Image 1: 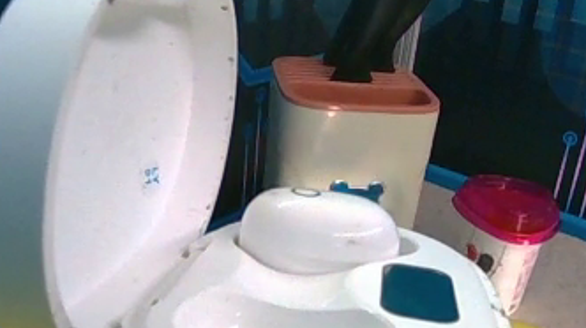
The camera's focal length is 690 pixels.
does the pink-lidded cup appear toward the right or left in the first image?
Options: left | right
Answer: right
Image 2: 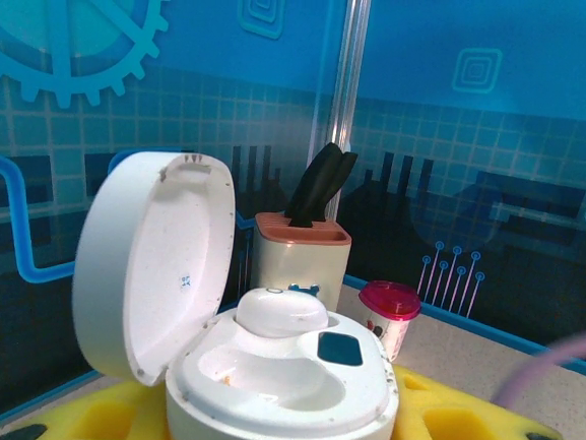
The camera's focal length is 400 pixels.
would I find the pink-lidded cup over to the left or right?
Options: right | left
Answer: right
